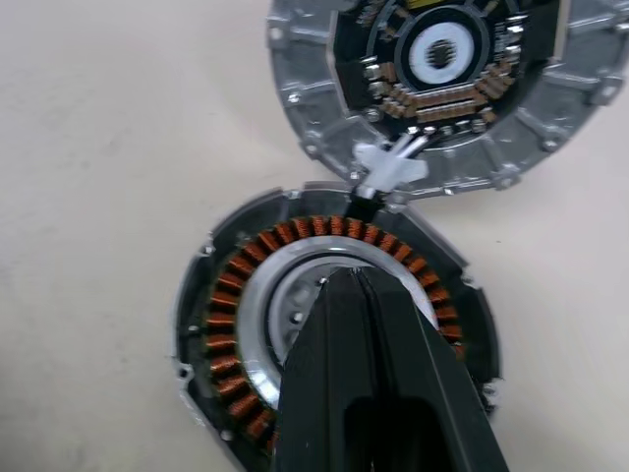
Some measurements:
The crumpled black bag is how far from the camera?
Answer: I can't answer that: there isn't a crumpled black bag in the photo.
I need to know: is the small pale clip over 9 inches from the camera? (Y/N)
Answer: N.
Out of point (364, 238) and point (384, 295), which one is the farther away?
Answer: Point (364, 238).
